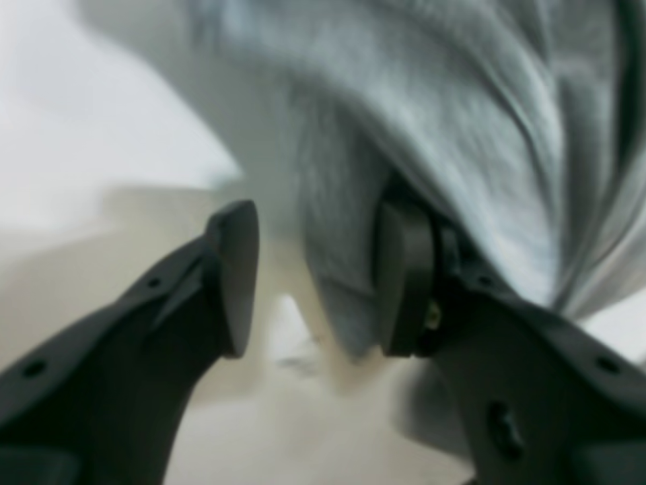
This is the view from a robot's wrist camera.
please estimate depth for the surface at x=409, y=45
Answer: 9.8 cm
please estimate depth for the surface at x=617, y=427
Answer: 4.9 cm
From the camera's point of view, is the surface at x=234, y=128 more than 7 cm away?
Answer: Yep
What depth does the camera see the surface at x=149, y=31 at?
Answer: 10.6 cm
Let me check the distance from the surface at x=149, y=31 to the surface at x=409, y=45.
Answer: 7.4 cm
